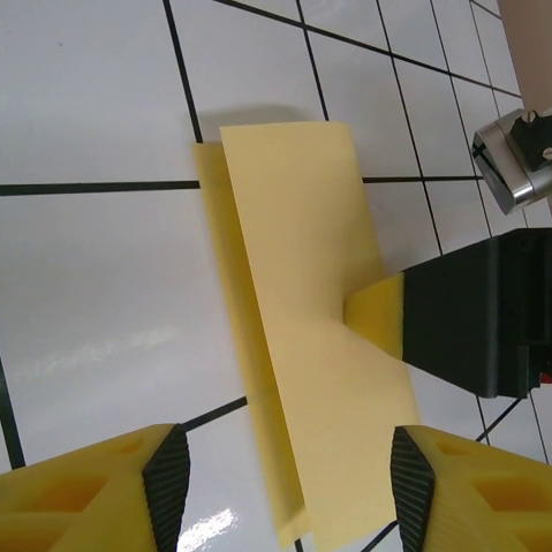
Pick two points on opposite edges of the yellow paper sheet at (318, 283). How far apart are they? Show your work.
True span ~ 20.8 cm
Endpoints: (281, 125), (377, 527)
Span in pixels = sqrt((377 - 281)**2 + (527 - 125)**2) = 413 px
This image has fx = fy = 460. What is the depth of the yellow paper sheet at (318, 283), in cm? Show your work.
Distance = focal length * true span / span in pixels = 460 * 20.8 / 413 = 23.2 cm
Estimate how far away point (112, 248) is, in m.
0.18
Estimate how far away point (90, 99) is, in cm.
18.0
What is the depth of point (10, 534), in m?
0.06
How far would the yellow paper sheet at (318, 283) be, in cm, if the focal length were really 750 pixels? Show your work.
Distance = focal length * true span / span in pixels = 750 * 20.8 / 413 = 37.8 cm
